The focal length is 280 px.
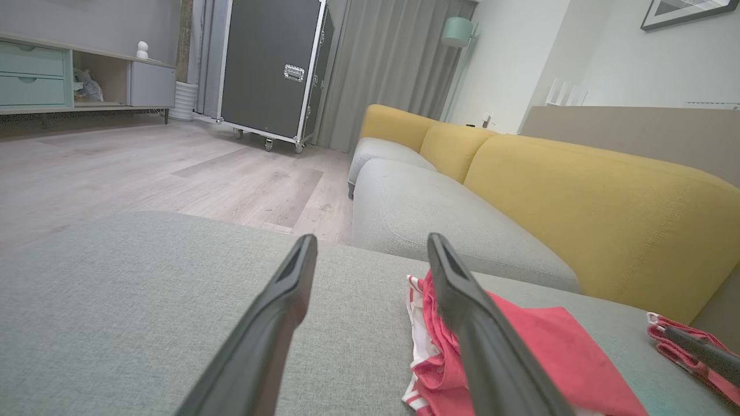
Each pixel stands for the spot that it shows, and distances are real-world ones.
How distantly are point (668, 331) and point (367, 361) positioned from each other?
0.440m

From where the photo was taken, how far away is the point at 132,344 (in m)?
0.198

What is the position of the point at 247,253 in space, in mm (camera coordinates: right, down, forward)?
(-149, 42, 347)

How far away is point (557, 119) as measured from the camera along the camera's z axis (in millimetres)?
1489

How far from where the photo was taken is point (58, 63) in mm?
1380

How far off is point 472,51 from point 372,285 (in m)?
3.456

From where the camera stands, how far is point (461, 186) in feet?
4.494

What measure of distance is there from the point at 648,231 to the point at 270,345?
2.925 feet

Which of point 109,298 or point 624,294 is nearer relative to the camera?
point 109,298

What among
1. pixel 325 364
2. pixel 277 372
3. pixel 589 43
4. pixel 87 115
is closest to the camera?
pixel 277 372

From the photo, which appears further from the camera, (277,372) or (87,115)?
(87,115)

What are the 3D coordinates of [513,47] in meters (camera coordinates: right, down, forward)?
(1.100, -1.321, 2.110)

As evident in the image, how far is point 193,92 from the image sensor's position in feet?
8.847

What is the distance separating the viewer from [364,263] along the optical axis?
0.401m

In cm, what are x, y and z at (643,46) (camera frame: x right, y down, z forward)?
(137.2, -86.9, 132.4)

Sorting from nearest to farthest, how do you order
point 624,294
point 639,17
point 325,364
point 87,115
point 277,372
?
1. point 277,372
2. point 325,364
3. point 624,294
4. point 639,17
5. point 87,115

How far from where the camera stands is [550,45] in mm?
1648

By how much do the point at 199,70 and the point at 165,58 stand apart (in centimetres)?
46.8

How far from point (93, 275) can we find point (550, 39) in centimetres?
227.6

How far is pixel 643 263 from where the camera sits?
646 mm

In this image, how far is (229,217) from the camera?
3.916 ft

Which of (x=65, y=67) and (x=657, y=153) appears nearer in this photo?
(x=657, y=153)

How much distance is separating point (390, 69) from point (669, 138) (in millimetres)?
2959
